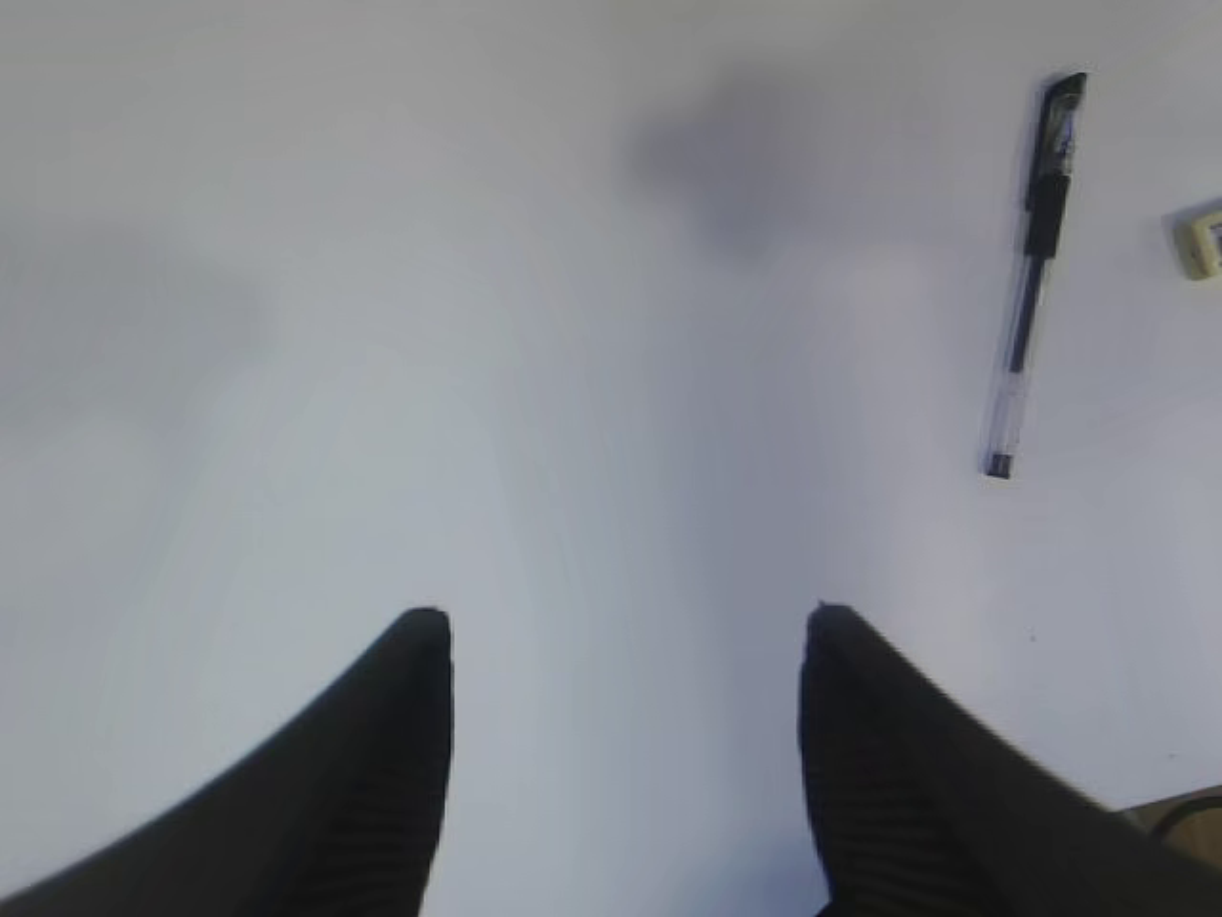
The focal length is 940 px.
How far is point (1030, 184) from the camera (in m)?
0.35
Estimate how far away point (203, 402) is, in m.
0.33
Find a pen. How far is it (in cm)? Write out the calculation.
Position in the image: (1062, 100)
Edge pixels: (1002, 478), (1066, 79)
Apparent span = √((1066 − 1002)² + (478 − 79)²) = 404 px
Physical span ≈ 14.9 cm
Depth = focal length × physical span / apparent span = 940 × 14.9 / 404 = 34.7 cm
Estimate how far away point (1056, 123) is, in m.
0.35
